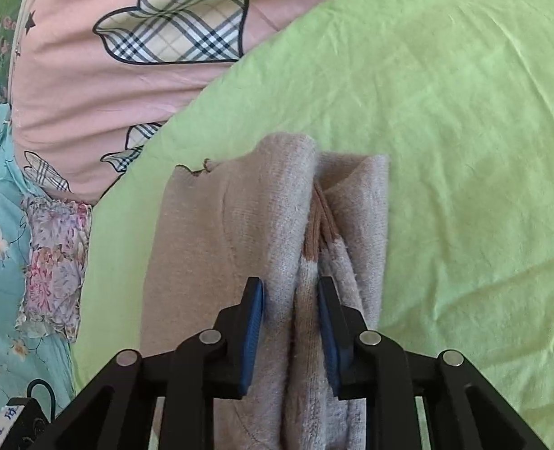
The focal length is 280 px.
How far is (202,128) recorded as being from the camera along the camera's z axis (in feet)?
1.10

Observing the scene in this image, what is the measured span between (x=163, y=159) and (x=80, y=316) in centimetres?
58.8

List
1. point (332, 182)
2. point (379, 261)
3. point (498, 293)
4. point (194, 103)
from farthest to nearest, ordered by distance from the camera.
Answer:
1. point (194, 103)
2. point (332, 182)
3. point (379, 261)
4. point (498, 293)

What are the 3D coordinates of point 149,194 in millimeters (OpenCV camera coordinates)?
(-207, -47, 415)

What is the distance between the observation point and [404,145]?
0.15 metres

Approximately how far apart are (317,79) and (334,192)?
0.416ft

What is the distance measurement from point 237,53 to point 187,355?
328 mm

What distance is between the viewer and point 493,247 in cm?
10.4

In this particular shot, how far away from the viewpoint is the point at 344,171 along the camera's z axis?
165 millimetres

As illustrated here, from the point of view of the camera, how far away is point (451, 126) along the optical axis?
133mm

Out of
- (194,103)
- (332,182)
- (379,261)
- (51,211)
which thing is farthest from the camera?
(51,211)

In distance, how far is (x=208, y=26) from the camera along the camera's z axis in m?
0.26

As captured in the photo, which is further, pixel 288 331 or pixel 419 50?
pixel 419 50

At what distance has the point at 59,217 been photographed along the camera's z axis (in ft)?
2.18

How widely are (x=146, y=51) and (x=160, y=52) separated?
2.1 centimetres

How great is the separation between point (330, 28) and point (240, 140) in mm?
148

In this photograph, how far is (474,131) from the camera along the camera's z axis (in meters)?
0.12

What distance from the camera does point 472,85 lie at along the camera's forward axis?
0.12 m

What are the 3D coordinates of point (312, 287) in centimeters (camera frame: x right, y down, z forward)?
(1.6, 2.8, 12.2)

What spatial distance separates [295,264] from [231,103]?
24.3 centimetres

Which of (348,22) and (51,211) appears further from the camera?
(51,211)

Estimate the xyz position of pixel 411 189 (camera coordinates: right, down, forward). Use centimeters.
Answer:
(7.7, -2.0, 14.6)
